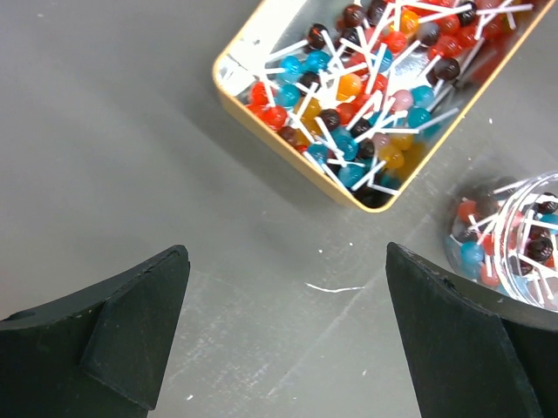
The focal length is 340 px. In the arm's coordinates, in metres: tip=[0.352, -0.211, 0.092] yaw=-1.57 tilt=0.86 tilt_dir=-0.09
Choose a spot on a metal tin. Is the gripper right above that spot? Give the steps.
Metal tin: at (280, 22)
Going straight down, the gripper lands at: (275, 236)
Gap right in the image ~ 0.004 m
Gap up in the image ~ 0.136 m
Image right, in the arm's axes = (cos(yaw), sin(yaw)) = (cos(-1.57), sin(-1.57)) = (0.001, -1.000)
Image up, in the arm's axes = (-sin(yaw), cos(yaw)) = (1.000, 0.001)
Move = gap right * image right + gap up * image up = 0.004 * (0.001, -1.000) + 0.136 * (1.000, 0.001) = (0.136, -0.004) m
Goal = tip + move = (0.352, -0.211) + (0.136, -0.004) = (0.488, -0.215) m
Length of the move = sqrt(0.136**2 + (-0.004)**2) = 0.136 m
Lined up (within 0.02 m)? 0.136 >= 0.02, so no
